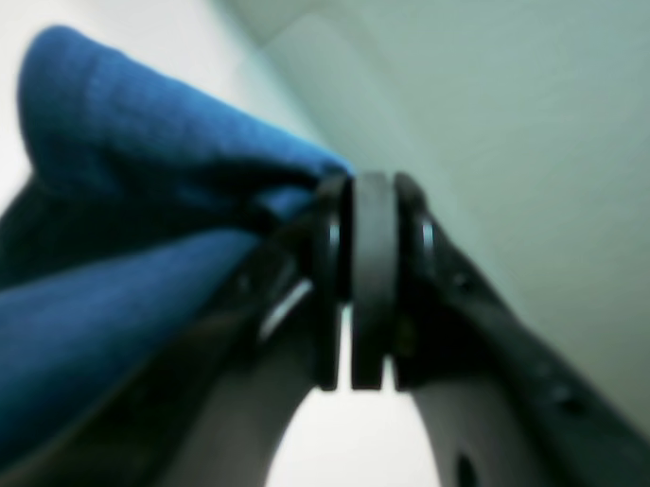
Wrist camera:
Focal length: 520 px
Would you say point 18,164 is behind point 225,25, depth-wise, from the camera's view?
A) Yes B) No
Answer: B) No
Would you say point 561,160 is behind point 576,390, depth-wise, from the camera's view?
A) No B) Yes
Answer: B) Yes
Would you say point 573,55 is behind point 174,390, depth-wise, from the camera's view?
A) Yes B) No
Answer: A) Yes
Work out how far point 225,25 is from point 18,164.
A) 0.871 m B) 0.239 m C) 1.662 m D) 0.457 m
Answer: B) 0.239 m
